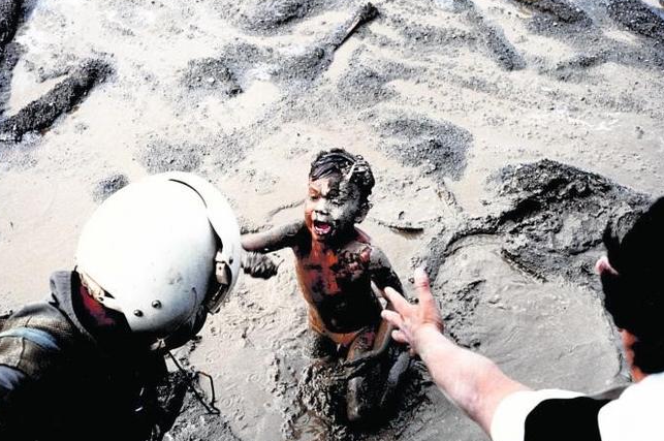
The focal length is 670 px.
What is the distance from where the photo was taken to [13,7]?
7167 millimetres

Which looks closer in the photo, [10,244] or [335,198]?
[335,198]

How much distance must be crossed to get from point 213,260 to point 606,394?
1540 millimetres

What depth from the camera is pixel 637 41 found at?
6.83m

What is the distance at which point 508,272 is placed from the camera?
16.0 feet

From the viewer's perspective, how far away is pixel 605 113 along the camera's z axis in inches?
240

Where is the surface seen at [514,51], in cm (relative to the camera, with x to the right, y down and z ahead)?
(180, -167, 668)

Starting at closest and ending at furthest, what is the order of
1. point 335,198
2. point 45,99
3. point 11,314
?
1. point 11,314
2. point 335,198
3. point 45,99

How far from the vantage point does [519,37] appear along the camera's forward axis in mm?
6826

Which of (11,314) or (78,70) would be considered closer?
(11,314)

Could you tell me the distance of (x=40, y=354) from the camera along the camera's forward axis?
7.35 feet

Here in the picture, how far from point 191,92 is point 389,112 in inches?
73.0

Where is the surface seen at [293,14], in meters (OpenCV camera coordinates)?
(-0.40, -2.14, 7.03)

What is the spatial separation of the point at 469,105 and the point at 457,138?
0.50m

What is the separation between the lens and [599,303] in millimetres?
4670

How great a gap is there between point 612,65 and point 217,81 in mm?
3816

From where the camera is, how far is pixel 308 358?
434 centimetres

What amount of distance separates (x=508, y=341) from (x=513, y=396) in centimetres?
229

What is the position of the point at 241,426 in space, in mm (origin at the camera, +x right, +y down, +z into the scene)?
(-543, 1228, 4011)

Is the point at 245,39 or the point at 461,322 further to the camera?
the point at 245,39

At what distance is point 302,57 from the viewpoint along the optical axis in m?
6.58

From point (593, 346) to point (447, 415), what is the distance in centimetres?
112

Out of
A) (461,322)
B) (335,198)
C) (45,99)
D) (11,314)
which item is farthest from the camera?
(45,99)
